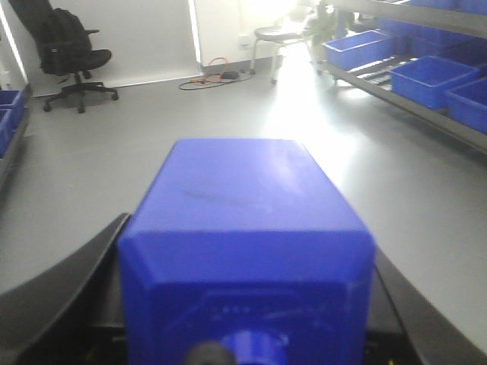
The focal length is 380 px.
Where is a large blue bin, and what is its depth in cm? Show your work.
Location: (246, 254)
Edge pixels: (119, 252), (374, 252)
Apparent span = 374 - 119 = 255 px
True span ≈ 4.8 cm
Distance = focal length * true span / apparent span = 380 * 4.8 / 255 = 7.2 cm
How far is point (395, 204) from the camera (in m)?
1.778
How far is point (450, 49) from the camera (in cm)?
245.4
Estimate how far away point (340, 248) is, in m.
0.070
